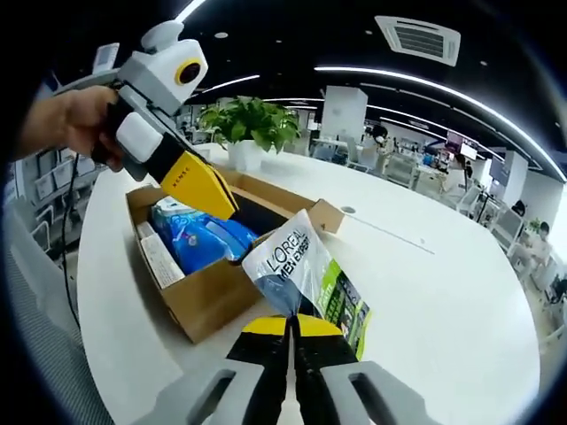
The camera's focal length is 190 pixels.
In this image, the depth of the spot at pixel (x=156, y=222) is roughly 27 centimetres.
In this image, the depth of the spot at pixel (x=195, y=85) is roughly 12 centimetres.
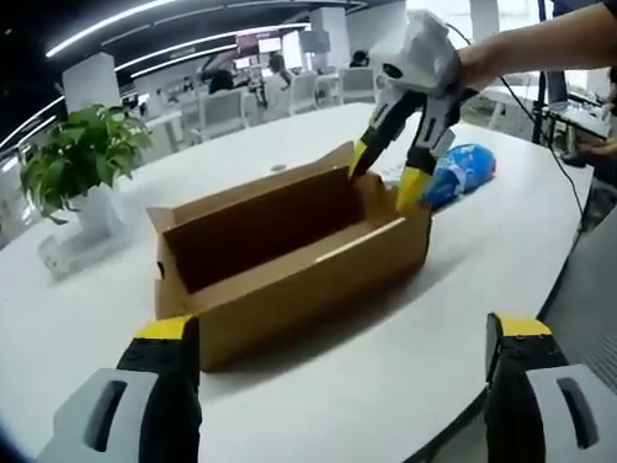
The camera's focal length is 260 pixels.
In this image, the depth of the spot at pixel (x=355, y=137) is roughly 74 centimetres.
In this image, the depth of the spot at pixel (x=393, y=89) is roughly 25 centimetres.
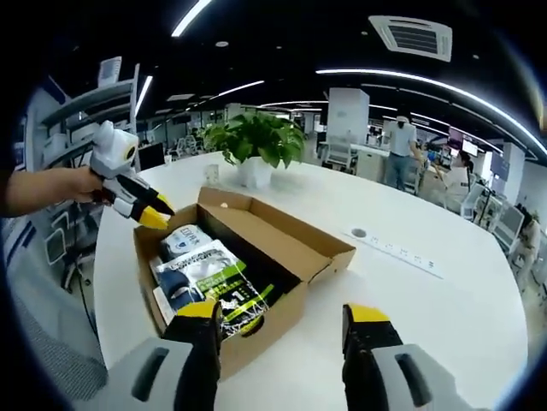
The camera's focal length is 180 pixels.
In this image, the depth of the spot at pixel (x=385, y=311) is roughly 23 centimetres.
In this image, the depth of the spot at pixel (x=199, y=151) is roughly 542 centimetres.
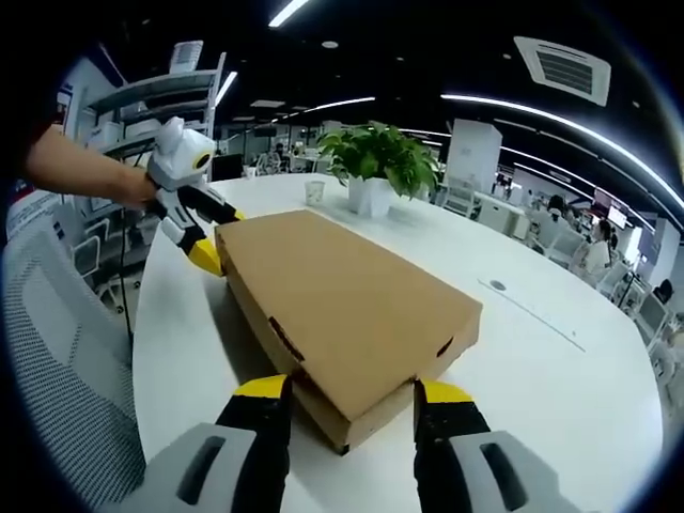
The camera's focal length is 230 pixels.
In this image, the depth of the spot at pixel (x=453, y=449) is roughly 5 centimetres.
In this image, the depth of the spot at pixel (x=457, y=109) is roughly 381 centimetres.
